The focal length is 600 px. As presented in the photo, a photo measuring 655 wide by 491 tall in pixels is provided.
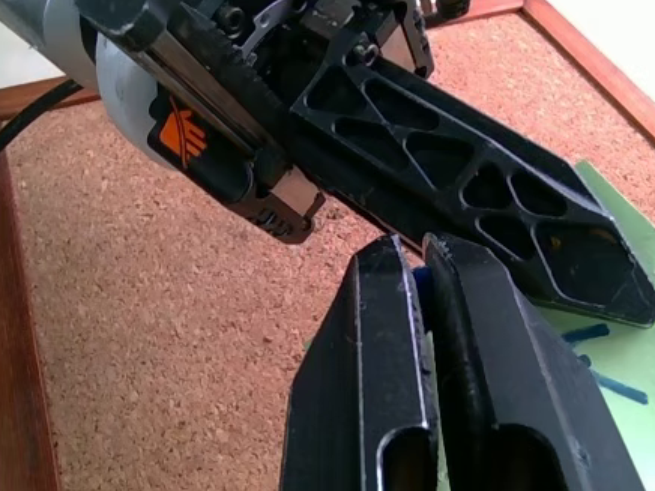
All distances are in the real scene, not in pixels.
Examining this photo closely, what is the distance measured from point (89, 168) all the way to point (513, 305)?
0.203 meters

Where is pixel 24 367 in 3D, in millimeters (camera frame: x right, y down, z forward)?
(-93, 38, 186)

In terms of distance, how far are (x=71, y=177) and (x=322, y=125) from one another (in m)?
0.156

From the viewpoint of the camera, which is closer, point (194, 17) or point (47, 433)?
point (194, 17)

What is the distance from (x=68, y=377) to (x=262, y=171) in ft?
0.363

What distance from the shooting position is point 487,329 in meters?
0.068

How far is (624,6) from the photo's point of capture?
336 mm

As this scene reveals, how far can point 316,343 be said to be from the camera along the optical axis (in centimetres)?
7.5

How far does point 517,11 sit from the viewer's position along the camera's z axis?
317 mm

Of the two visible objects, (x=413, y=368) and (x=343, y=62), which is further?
(x=343, y=62)

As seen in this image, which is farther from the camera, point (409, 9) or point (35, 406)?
point (35, 406)

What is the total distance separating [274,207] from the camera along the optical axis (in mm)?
124

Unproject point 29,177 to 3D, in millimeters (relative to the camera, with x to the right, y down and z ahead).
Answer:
(-115, -26, 230)

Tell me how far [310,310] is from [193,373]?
4.3 cm

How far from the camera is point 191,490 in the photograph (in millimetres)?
168

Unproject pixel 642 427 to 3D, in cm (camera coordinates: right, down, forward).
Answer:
(5.5, 3.2, 10.1)

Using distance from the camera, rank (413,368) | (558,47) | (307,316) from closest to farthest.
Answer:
(413,368) < (307,316) < (558,47)

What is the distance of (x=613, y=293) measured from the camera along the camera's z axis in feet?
0.339

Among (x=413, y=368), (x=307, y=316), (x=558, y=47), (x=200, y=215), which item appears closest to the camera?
(x=413, y=368)

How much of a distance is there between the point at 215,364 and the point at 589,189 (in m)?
0.127

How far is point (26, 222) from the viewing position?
218 millimetres

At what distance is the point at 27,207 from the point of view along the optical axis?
0.727 feet

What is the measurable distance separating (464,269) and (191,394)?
0.127 metres
